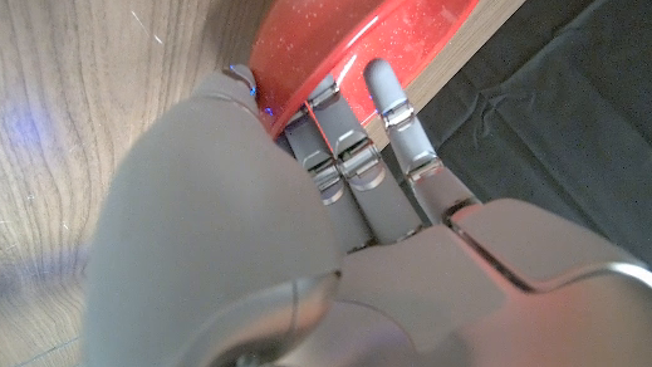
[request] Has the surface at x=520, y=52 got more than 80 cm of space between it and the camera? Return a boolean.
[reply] False
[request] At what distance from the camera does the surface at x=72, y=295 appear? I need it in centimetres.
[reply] 36.5 cm from the camera.
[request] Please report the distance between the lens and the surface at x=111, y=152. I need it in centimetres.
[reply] It's roughly 21.6 cm from the lens.
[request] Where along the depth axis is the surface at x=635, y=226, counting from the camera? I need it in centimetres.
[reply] Somewhere near 38.9 cm.
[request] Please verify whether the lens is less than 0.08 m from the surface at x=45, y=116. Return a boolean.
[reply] False
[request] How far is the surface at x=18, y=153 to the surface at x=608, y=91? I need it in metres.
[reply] The distance is about 0.619 m.
